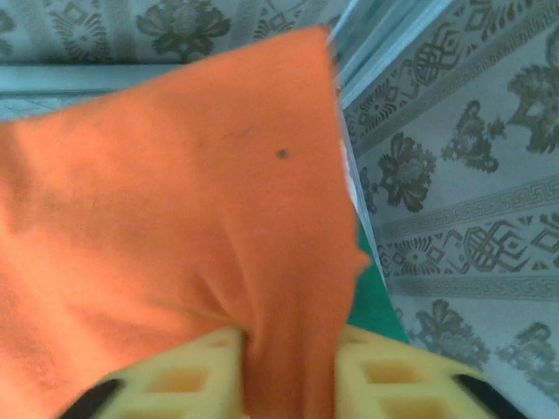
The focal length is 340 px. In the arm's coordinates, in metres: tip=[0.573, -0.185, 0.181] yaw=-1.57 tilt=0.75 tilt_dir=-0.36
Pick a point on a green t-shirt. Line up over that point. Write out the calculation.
Green t-shirt: at (377, 301)
Going straight down, the gripper lands at: (286, 339)
Offset right in the picture ≈ 0.087 m
Offset up in the picture ≈ 0.007 m
Picture right, in the arm's axes = (cos(yaw), sin(yaw)) = (cos(-1.57), sin(-1.57)) = (0.001, -1.000)
Picture up, in the arm's axes = (-sin(yaw), cos(yaw)) = (1.000, 0.001)
Move = offset right × picture right + offset up × picture up = 0.087 × (0.001, -1.000) + 0.007 × (1.000, 0.001) = (0.007, -0.087) m
Target = tip + move = (0.573, -0.185) + (0.007, -0.087) = (0.580, -0.272) m
Length of the move = √(0.007² + (-0.087)²) = 0.087 m
Lined up before the move (within 0.02 m)? 0.087 ≥ 0.02, so no
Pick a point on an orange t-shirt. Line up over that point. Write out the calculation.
Orange t-shirt: at (175, 201)
Going straight down, the gripper lands at: (286, 339)
Offset right in the picture ≈ -0.032 m
Offset up in the picture ≈ 0.042 m
Picture right, in the arm's axes = (cos(yaw), sin(yaw)) = (cos(-1.57), sin(-1.57)) = (0.001, -1.000)
Picture up, in the arm's axes = (-sin(yaw), cos(yaw)) = (1.000, 0.001)
Move = offset right × picture right + offset up × picture up = -0.032 × (0.001, -1.000) + 0.042 × (1.000, 0.001) = (0.042, 0.032) m
Target = tip + move = (0.573, -0.185) + (0.042, 0.032) = (0.615, -0.153) m
Length of the move = √(0.042² + 0.032²) = 0.053 m
Lined up before the move (within 0.02 m)? 0.053 ≥ 0.02, so no
